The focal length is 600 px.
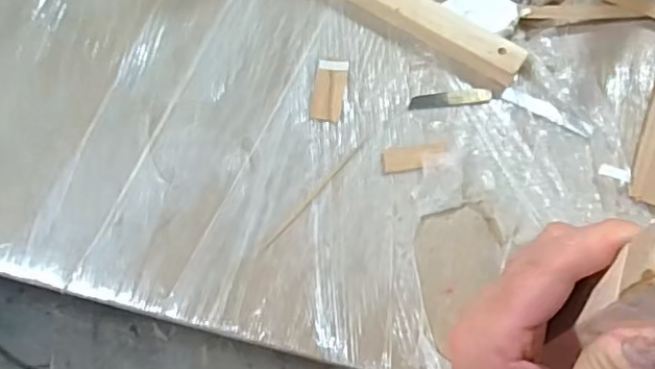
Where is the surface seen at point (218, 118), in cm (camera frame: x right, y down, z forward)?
(-11.9, -7.2, 65.1)

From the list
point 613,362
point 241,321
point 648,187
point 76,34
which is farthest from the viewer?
point 76,34

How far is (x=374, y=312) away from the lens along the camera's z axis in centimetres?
57.3

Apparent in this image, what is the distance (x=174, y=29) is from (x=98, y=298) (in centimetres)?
32.6

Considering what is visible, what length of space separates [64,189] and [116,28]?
8.26 inches

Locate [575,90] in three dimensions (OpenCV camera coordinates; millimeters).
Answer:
(278, -106, 670)

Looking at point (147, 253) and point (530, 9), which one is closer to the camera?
point (147, 253)

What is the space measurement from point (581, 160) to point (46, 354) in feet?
3.860

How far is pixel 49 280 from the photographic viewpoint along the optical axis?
0.578 meters

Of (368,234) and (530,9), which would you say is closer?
(368,234)

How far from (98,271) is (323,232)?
0.224 meters

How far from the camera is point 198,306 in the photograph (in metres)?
0.572

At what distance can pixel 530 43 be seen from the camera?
698 millimetres

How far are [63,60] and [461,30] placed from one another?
1.498 feet

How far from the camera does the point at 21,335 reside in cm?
130.2

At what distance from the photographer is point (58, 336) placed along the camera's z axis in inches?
51.50

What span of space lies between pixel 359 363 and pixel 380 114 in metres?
0.267

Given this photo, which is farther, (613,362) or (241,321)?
(241,321)

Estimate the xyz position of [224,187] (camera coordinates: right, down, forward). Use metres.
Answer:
(-0.106, 0.003, 0.618)

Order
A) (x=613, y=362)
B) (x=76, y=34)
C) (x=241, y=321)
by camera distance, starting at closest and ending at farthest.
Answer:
(x=613, y=362)
(x=241, y=321)
(x=76, y=34)

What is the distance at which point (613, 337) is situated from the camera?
0.749 feet

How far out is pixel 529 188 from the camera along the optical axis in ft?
2.080

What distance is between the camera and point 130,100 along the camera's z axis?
2.163 ft
